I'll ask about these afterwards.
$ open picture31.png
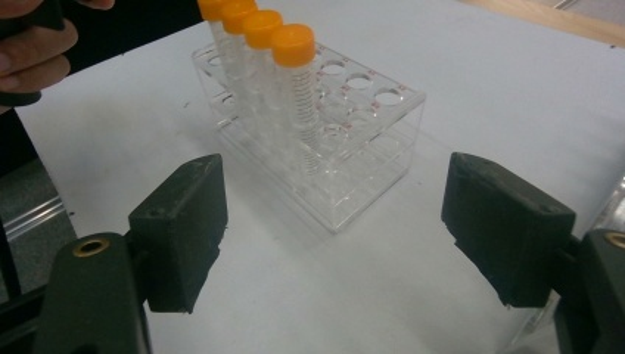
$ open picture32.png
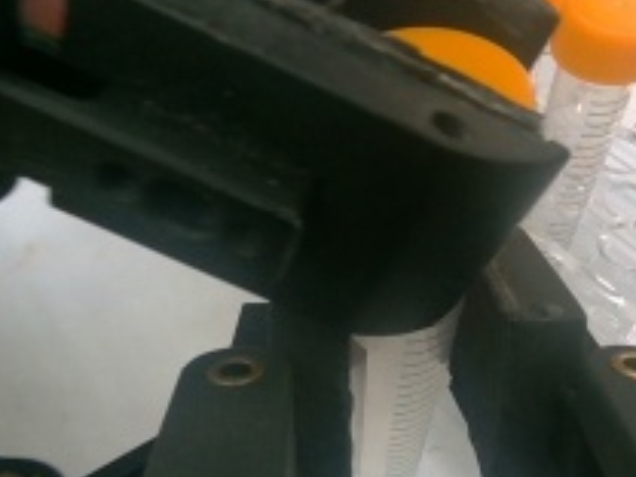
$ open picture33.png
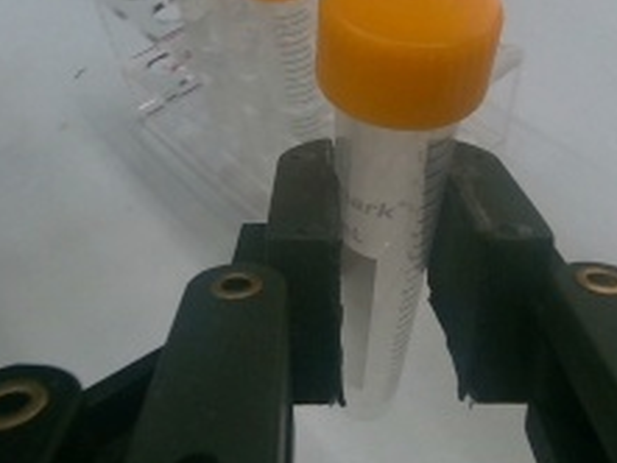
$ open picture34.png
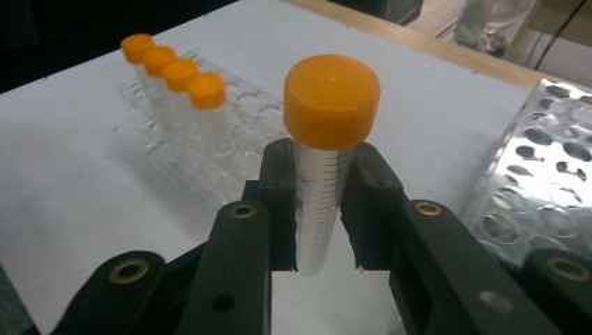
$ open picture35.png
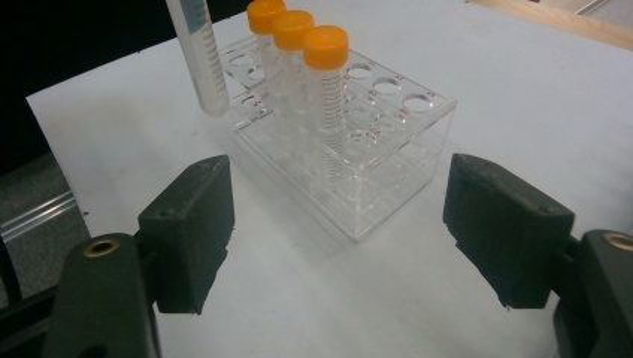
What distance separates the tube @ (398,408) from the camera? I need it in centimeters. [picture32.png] 9.6
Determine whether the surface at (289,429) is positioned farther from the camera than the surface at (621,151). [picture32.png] No
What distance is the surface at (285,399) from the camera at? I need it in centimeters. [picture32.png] 6.8
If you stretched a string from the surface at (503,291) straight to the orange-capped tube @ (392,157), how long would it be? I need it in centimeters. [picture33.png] 2.3
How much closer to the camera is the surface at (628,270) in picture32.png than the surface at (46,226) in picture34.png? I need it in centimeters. 9.5
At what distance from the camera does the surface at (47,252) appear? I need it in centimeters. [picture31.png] 95.6
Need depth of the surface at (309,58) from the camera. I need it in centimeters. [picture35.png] 14.5
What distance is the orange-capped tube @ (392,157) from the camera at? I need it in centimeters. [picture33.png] 6.9
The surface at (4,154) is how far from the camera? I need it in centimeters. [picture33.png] 29.2
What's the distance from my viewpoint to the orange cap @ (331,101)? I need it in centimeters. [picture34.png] 5.4
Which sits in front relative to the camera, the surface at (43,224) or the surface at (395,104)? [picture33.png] surface at (395,104)
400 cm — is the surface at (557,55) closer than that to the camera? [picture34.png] Yes
